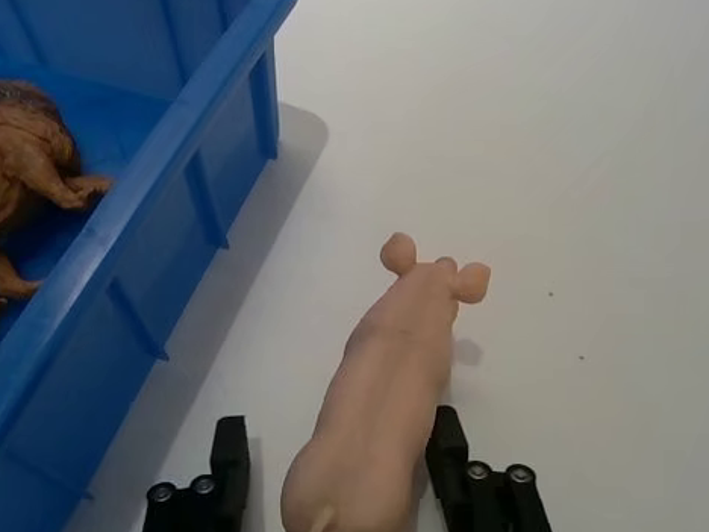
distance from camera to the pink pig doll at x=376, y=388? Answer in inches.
About 5.5 inches.
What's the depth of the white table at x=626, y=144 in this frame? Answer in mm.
About 260 millimetres.
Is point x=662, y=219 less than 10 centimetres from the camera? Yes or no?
No.
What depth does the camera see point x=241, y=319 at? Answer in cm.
About 20.8 centimetres.
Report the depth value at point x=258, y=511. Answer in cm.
About 17.2 centimetres.
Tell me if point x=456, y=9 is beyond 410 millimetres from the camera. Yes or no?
No.
